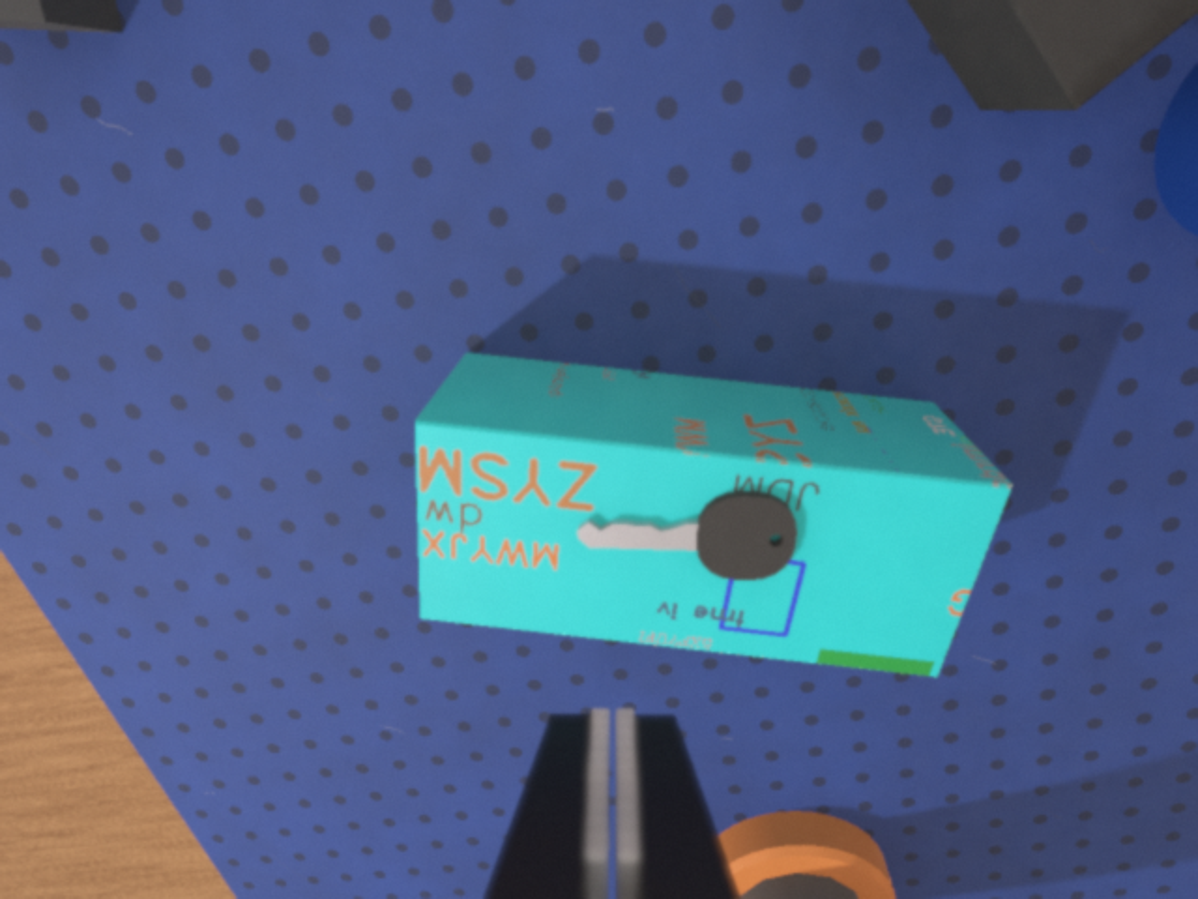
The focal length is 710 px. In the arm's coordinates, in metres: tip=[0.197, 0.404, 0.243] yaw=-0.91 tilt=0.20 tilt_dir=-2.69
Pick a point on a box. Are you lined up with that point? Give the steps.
Box: pixel (661, 463)
Where the gripper would land: (635, 360)
Error right in the image ≈ 0.008 m
Error up in the image ≈ -0.009 m
Image right, in the arm's axes = (cos(yaw), sin(yaw)) = (cos(-0.91), sin(-0.91)) = (0.614, -0.790)
Image up, in the arm's axes = (-sin(yaw), cos(yaw)) = (0.790, 0.614)
Move = error right × image right + error up × image up = 0.008 × (0.614, -0.790) + (-0.009) × (0.790, 0.614) = (-0.002, -0.012) m
Target = tip + move = (0.197, 0.404) + (-0.002, -0.012) = (0.195, 0.392) m
Distance to move = √((-0.002)² + (-0.012)²) = 0.012 m
Lined up (within 0.02 m)? 0.012 < 0.02, so yes
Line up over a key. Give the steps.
Key: pixel (715, 534)
Where the gripper would land: (635, 360)
Error right in the image ≈ 0.024 m
Error up in the image ≈ -0.028 m
Image right, in the arm's axes = (cos(yaw), sin(yaw)) = (cos(-0.91), sin(-0.91)) = (0.614, -0.790)
Image up, in the arm's axes = (-sin(yaw), cos(yaw)) = (0.790, 0.614)
Move = error right × image right + error up × image up = 0.024 × (0.614, -0.790) + (-0.028) × (0.790, 0.614) = (-0.007, -0.036) m
Target = tip + move = (0.197, 0.404) + (-0.007, -0.036) = (0.190, 0.368) m
Distance to move = √((-0.007)² + (-0.036)²) = 0.037 m
Lined up to begin with (within 0.02 m)? 0.037 ≥ 0.02, so no
